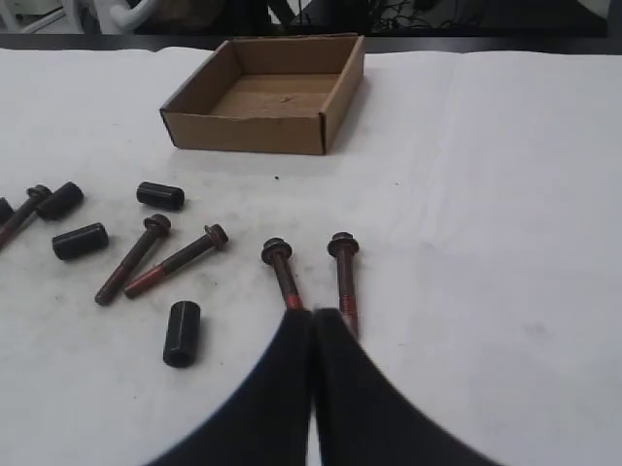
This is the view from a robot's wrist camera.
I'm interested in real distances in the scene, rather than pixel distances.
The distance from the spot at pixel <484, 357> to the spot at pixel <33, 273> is 0.307 meters.
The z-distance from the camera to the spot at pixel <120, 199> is 0.398 meters.
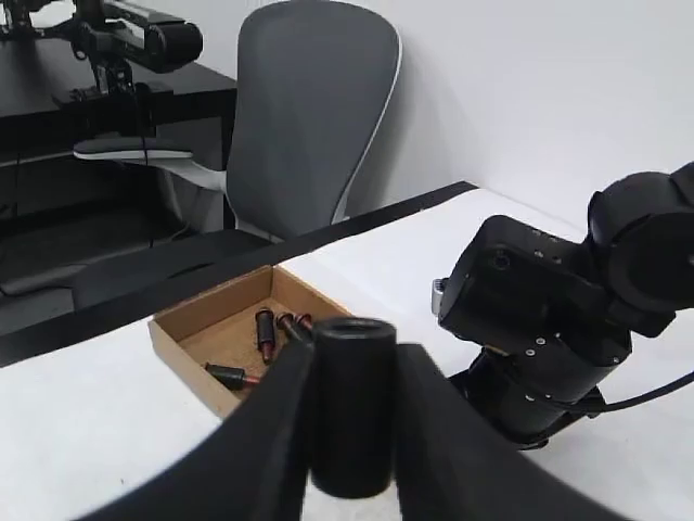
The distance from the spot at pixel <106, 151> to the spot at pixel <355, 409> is 1.207 meters.
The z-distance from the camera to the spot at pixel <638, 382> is 0.535 meters.
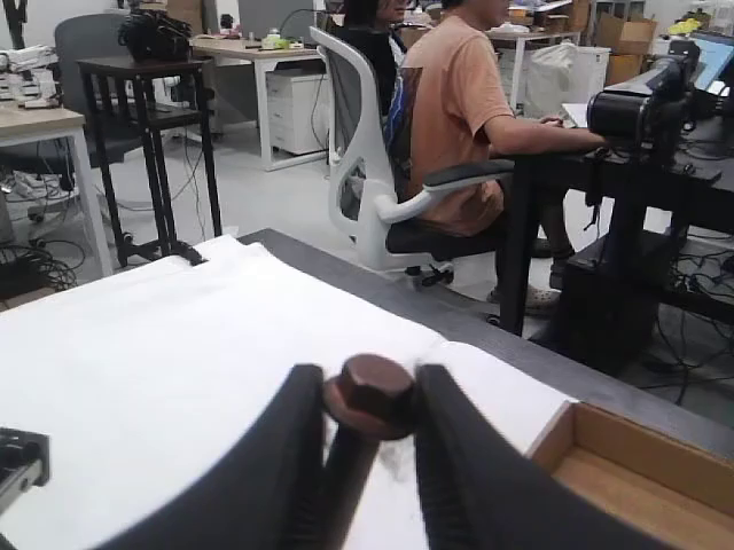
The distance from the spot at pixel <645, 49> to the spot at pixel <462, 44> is 4.193 meters.
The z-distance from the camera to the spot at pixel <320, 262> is 0.787 meters.
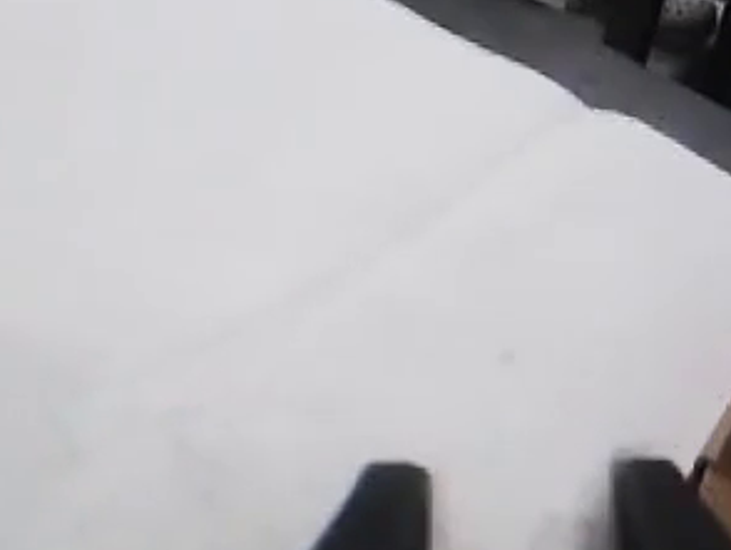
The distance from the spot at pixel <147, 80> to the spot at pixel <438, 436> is 0.246 meters.
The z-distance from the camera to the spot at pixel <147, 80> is 0.593 meters.
